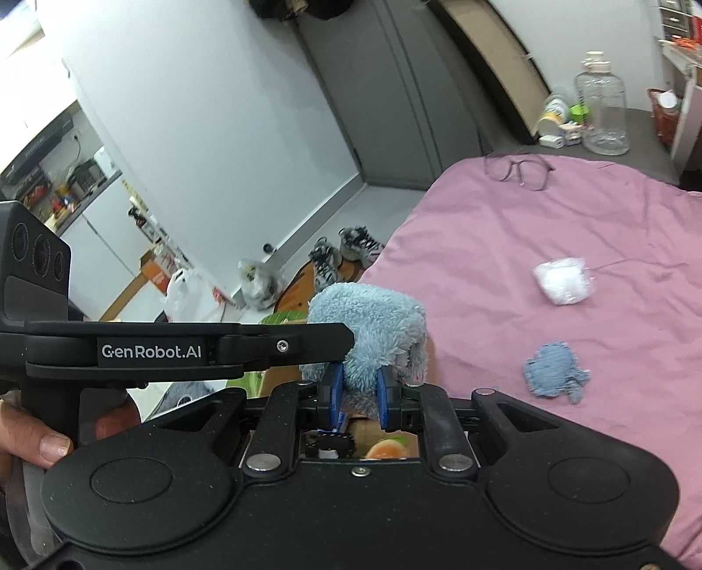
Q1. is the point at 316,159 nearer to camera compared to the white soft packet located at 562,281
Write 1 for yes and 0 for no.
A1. 0

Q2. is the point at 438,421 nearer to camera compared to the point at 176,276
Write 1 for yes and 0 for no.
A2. 1

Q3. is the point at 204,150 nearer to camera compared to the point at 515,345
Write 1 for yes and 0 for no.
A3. 0

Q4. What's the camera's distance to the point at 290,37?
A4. ~115.6 cm.

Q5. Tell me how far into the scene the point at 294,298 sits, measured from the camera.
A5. ~129.9 cm.

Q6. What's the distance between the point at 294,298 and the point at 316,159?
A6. ~69.8 cm.

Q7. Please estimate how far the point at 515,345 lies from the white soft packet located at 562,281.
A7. ~9.7 cm.

